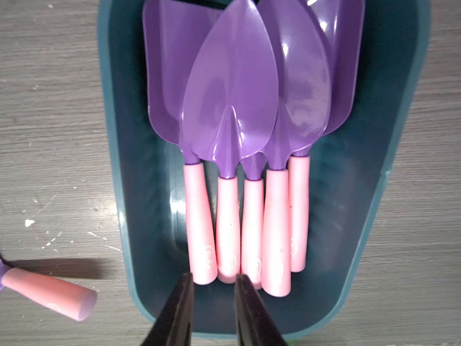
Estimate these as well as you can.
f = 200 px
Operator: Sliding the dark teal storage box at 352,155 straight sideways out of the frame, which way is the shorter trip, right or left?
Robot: right
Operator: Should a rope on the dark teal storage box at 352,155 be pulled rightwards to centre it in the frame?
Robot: no
